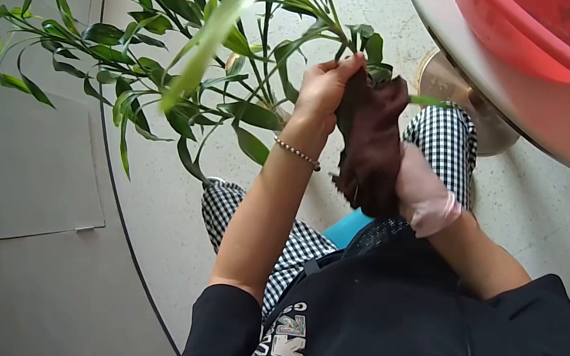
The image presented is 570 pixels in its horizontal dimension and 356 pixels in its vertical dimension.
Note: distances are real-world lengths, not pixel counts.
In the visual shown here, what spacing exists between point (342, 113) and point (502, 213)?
3.032ft

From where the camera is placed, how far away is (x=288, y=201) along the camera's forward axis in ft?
1.097

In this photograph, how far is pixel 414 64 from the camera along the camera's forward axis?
3.294 ft

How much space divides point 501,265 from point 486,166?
0.808 m

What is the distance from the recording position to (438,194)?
0.931 feet

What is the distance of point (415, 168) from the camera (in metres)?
0.291

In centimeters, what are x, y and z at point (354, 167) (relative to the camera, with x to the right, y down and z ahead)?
(7.4, -1.1, 31.4)

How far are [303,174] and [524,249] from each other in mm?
1041

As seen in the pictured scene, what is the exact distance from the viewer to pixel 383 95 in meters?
0.345

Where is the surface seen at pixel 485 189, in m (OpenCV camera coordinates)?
(0.713, 0.039, 0.898)

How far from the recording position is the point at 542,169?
82.7 centimetres

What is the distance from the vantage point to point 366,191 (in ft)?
1.017

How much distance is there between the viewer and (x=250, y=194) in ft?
1.096

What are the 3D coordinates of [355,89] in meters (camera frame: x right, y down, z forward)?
(0.080, -0.106, 0.337)

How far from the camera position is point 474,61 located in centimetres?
27.4
